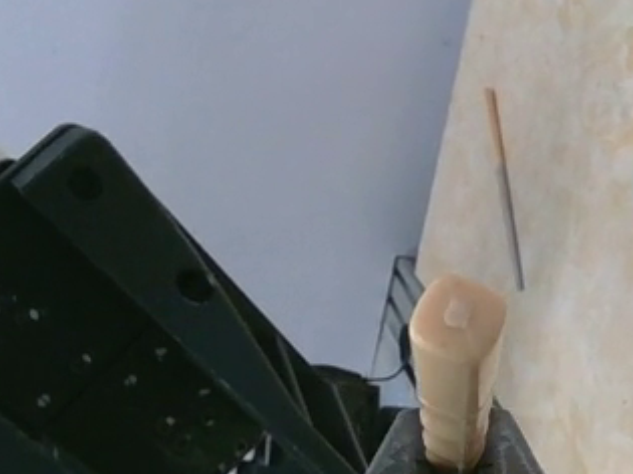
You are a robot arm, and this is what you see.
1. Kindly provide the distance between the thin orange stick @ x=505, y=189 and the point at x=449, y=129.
0.170 metres.
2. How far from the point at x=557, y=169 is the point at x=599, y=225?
0.076 metres.
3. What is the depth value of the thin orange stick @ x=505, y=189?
0.610 metres.
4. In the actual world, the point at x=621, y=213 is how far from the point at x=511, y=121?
0.196 metres.
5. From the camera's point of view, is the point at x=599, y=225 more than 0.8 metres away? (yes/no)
No.
